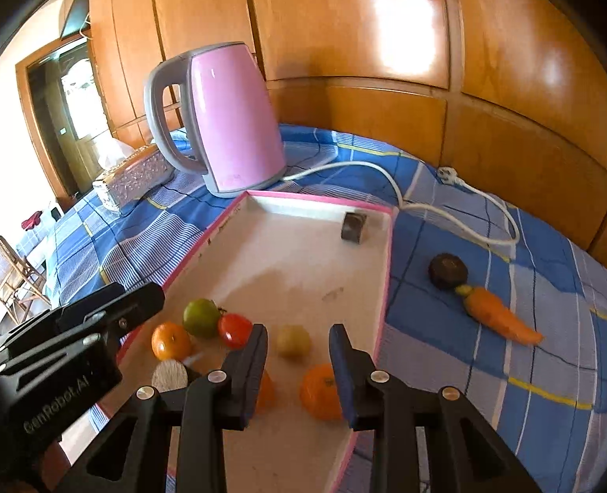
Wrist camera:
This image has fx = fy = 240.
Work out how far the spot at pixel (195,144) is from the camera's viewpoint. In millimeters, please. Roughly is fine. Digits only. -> 306
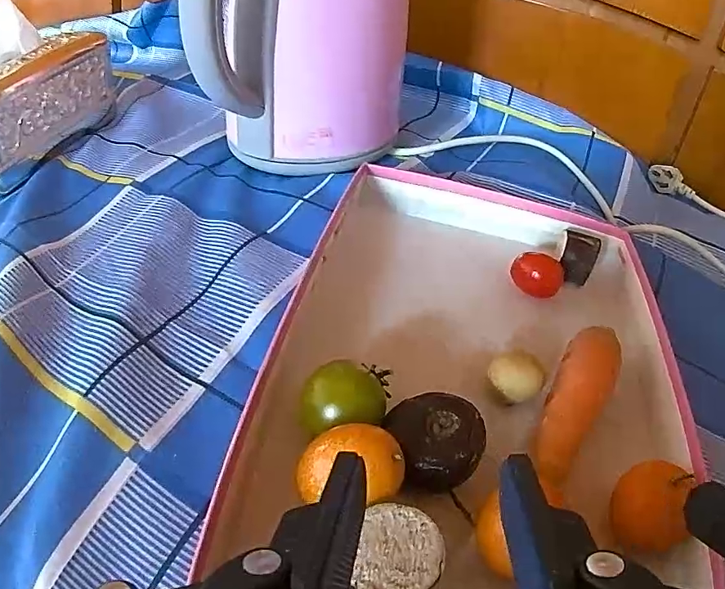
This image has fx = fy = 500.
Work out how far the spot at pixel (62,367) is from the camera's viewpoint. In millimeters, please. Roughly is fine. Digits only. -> 218
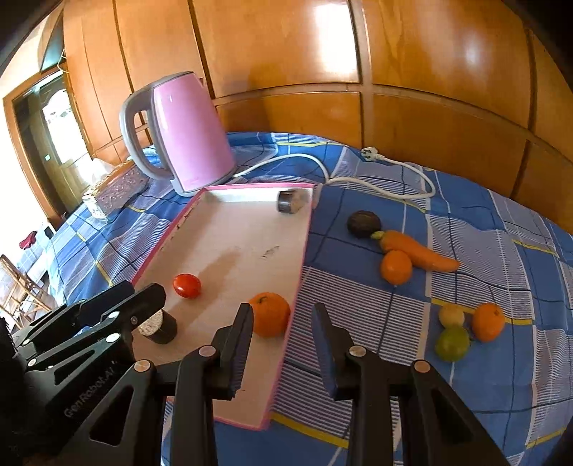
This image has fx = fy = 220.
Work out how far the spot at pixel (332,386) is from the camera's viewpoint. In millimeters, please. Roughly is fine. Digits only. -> 67
